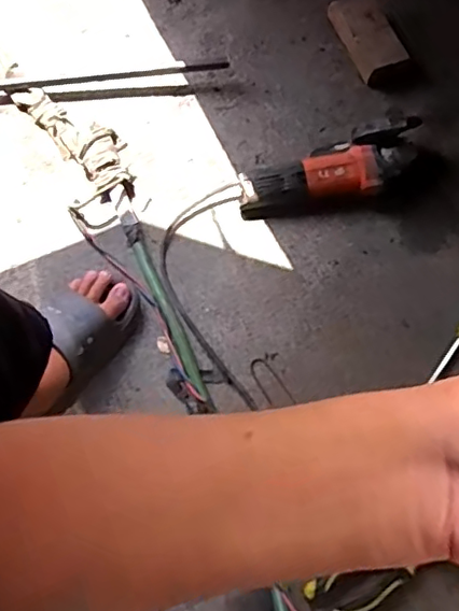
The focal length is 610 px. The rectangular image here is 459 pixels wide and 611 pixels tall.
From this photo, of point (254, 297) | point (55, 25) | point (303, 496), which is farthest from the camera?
point (55, 25)

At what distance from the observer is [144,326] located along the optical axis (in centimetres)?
86.6

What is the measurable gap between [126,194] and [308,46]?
400 millimetres

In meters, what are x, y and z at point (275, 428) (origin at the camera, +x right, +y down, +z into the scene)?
(0.019, 0.052, 0.282)

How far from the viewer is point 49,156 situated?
3.028ft

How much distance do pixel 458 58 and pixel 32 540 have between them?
972 millimetres

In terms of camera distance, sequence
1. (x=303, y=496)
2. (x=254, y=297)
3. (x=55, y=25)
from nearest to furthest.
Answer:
(x=303, y=496)
(x=254, y=297)
(x=55, y=25)

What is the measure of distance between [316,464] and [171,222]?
0.676 m

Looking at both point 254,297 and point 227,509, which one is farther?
point 254,297

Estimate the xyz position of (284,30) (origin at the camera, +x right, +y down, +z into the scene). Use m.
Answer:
(0.096, -0.465, 0.974)

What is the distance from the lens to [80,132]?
91.9 centimetres

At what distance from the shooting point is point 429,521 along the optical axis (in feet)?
0.831

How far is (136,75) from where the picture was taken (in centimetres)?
93.7

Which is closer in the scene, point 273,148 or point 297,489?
point 297,489

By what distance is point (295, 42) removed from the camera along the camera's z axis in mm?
974

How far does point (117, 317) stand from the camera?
2.731 feet

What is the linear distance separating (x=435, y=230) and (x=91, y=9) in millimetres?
676

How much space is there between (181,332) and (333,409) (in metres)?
0.600

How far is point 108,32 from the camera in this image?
96.4 centimetres

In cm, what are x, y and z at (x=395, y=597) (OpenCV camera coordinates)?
(18.8, 32.9, 79.5)

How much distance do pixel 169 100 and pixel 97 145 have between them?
0.153 meters

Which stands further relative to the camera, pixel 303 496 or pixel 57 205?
pixel 57 205

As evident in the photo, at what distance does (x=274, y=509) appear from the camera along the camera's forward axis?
27.5 cm
